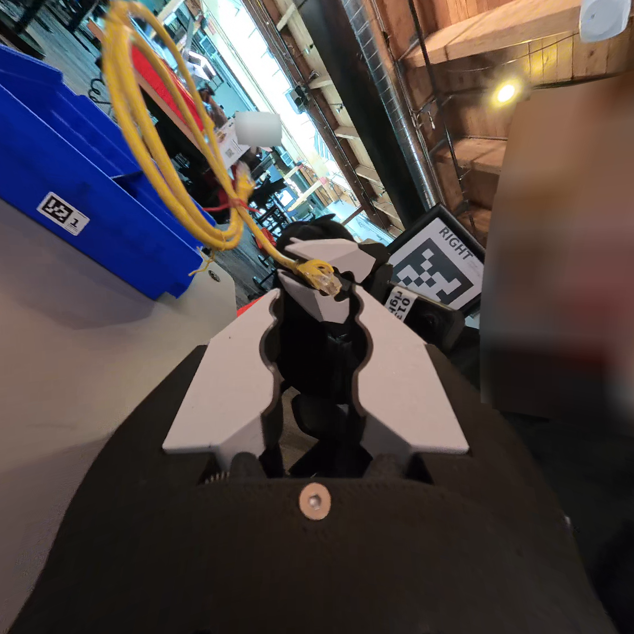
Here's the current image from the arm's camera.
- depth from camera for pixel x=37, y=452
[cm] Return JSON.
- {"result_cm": 18.2}
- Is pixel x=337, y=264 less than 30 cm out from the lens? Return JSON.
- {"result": true}
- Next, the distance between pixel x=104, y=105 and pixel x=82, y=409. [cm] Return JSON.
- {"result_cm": 416.5}
